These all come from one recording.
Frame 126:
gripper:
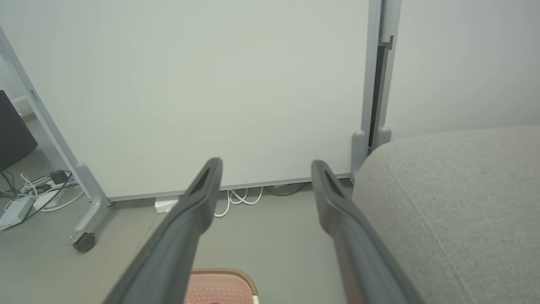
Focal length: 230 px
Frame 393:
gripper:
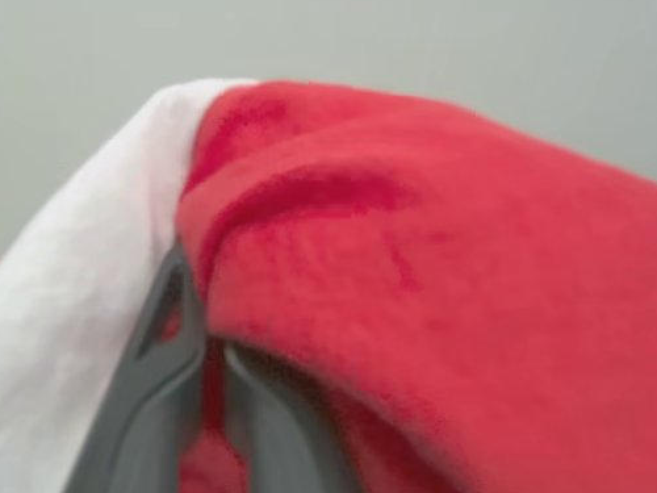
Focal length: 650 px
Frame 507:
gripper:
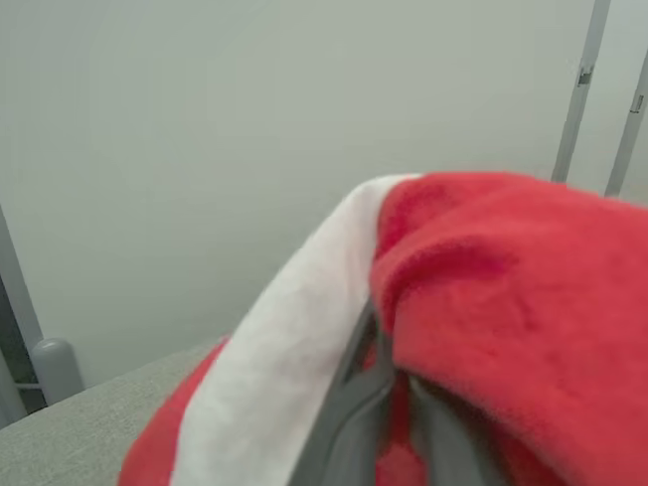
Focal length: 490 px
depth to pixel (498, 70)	87 cm
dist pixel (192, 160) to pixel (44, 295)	21 cm
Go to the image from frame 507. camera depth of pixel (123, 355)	64 cm
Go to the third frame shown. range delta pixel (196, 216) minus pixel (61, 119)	12 cm
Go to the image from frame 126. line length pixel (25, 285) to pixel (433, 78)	136 cm
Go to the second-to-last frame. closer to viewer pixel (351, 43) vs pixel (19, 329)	pixel (19, 329)
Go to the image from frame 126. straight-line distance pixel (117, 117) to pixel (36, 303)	58 cm
